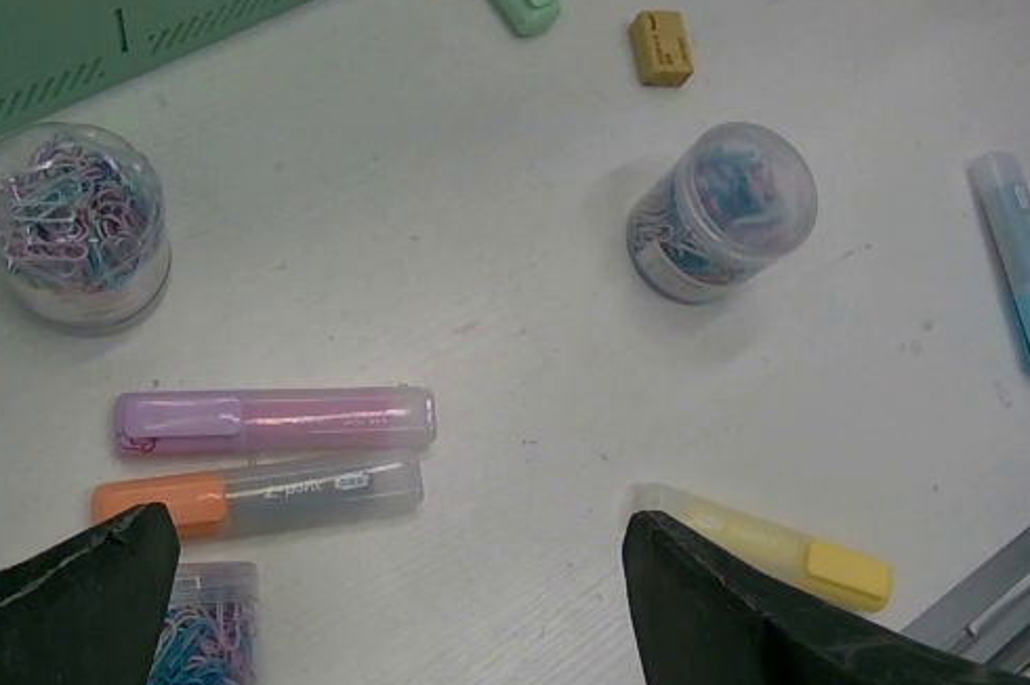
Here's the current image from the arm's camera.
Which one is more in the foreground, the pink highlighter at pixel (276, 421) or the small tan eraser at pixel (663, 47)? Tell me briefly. The pink highlighter sits closer.
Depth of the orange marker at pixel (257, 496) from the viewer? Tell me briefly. Somewhere near 0.294 metres.
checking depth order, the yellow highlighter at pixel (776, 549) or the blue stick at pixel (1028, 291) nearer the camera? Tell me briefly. That's the yellow highlighter.
